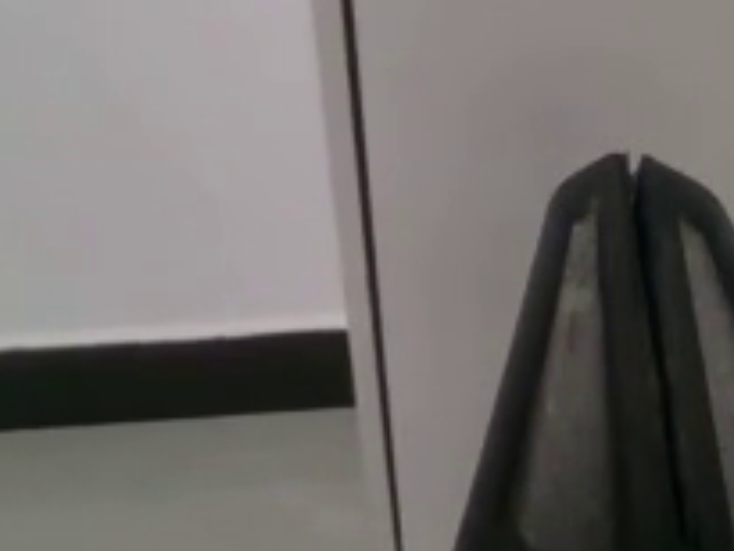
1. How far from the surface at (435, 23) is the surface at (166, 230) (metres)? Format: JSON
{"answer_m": 0.489}
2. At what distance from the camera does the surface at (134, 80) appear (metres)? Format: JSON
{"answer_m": 0.777}
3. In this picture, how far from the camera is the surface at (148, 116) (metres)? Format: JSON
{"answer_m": 0.795}
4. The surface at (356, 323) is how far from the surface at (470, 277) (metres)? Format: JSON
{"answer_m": 0.049}
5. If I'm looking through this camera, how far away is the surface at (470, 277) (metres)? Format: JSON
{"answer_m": 0.471}
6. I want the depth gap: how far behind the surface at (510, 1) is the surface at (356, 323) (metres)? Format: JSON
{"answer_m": 0.080}
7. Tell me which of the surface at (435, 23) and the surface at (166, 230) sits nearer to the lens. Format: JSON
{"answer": "surface at (435, 23)"}
